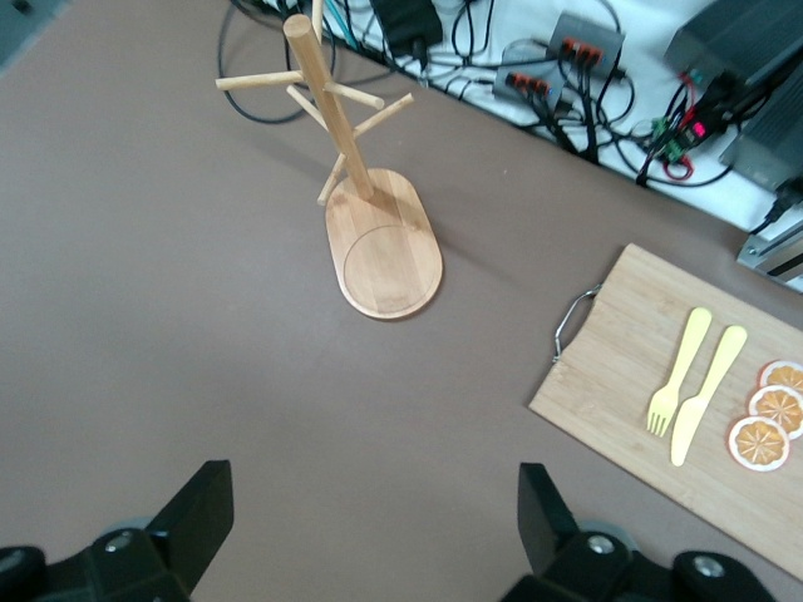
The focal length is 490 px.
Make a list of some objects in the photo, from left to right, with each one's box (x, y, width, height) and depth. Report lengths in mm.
wooden mug tree: [217, 0, 226, 320], 638 mm
black power adapter: [370, 0, 73, 69], 726 mm
gray power supply: [493, 45, 72, 65], 661 mm
wooden cutting board: [531, 245, 272, 334], 552 mm
gray power supply: [548, 11, 77, 67], 662 mm
yellow fork: [647, 307, 64, 129], 535 mm
gray power supply: [665, 0, 138, 88], 616 mm
yellow knife: [670, 325, 78, 142], 543 mm
gray power supply: [720, 65, 83, 126], 574 mm
orange slice: [728, 416, 62, 56], 512 mm

